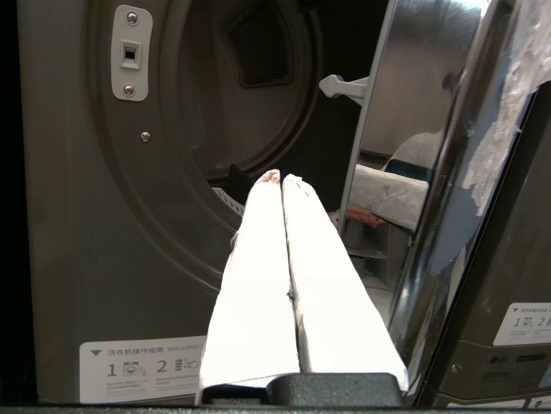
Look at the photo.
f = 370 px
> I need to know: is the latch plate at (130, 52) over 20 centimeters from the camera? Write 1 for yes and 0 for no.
1
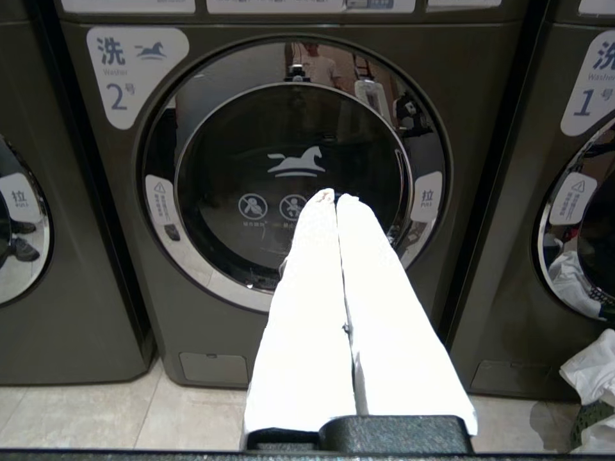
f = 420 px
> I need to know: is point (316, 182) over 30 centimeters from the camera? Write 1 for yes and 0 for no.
1
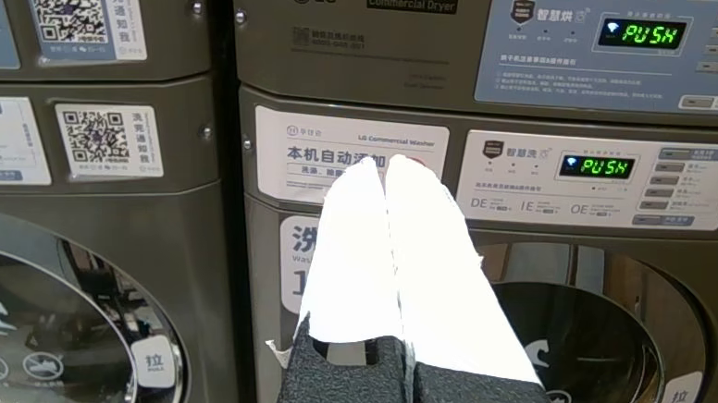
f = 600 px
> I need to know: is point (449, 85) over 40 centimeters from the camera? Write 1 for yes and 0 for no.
1
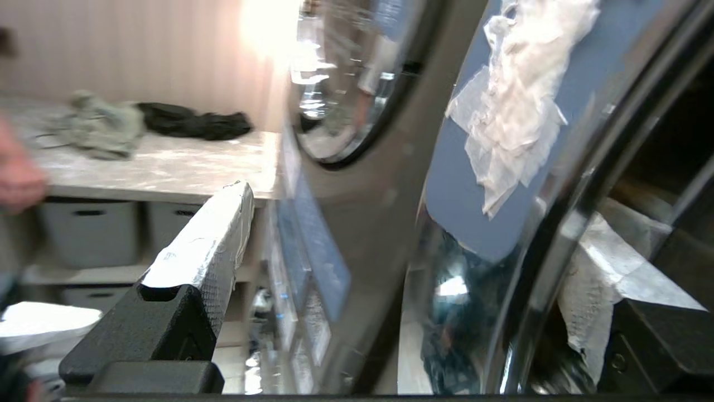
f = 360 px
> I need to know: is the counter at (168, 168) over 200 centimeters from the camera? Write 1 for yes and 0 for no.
0
